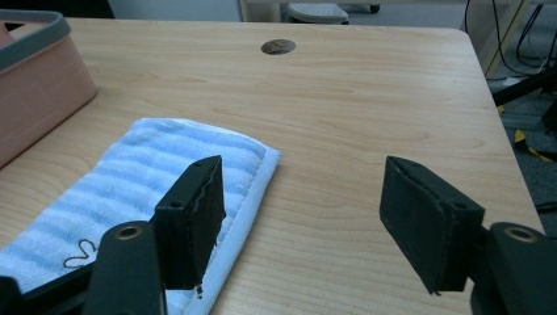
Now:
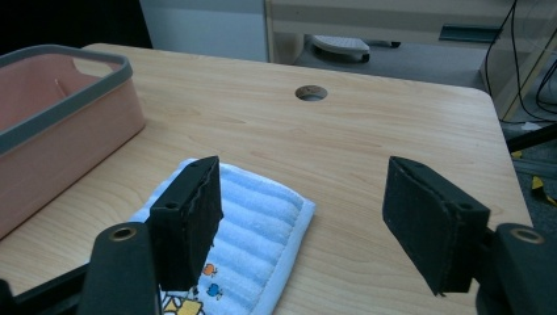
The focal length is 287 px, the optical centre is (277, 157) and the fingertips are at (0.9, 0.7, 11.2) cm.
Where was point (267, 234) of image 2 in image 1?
[226, 186]
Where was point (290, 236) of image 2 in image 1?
[251, 186]
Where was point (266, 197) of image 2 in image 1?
[224, 148]
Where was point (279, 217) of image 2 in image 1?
[238, 167]
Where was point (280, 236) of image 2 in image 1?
[239, 187]
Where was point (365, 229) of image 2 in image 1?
[336, 173]
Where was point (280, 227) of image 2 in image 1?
[239, 177]
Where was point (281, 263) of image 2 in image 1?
[241, 214]
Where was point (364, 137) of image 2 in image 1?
[335, 84]
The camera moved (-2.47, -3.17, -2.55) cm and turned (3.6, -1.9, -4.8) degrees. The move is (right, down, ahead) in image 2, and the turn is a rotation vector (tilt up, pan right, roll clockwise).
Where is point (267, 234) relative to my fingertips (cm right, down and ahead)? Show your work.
In image 1: (226, 186)
Lens distortion: small
Without the rotation = (226, 186) rotated by (-3.6, 1.9, 4.8) degrees = (232, 200)
Disparity in x = 232 - 267 = -35 px
Pixels from centre = 232 - 277 = -45 px
Depth = (focal length * move right - pixels from centre * move ahead) / disparity = (287 * (-2.47) - (-45) * (-2.55)) / (-35) = (-708.89 - 114.75) / (-35) = -823.64 / (-35) = 23.5 cm
Right of the camera = (x - centre x) * depth / focal length = (267 - 277) * 23.5 / 287 = -0.8 cm
Down from the camera = (y - centre y) * depth / focal length = (234 - 157) * 23.5 / 287 = 6.3 cm
Offset = (right, down, depth) - fingertips = (-0.8, 6.3, 23.5) - (0.9, 0.7, 11.2) = (-1.7, 5.6, 12.3) cm
Between the fingers? no
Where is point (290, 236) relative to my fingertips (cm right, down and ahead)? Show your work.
In image 1: (251, 186)
Lens distortion: small
Without the rotation = (251, 186) rotated by (-3.6, 1.9, 4.8) degrees = (257, 202)
Disparity in y = 202 - 236 = -34 px
Pixels from centre = 202 - 157 = 45 px
Depth = (focal length * move down - pixels from centre * move ahead) / disparity = (287 * (-3.17) - 45 * (-2.55)) / (-34) = (-909.79 - (-114.75)) / (-34) = -795.04 / (-34) = 23.4 cm
Right of the camera = (x - centre x) * depth / focal length = (290 - 277) * 23.4 / 287 = 1.1 cm
Down from the camera = (y - centre y) * depth / focal length = (236 - 157) * 23.4 / 287 = 6.4 cm
Offset = (right, down, depth) - fingertips = (1.1, 6.4, 23.4) - (0.9, 0.7, 11.2) = (0.2, 5.7, 12.2) cm
Between the fingers? no
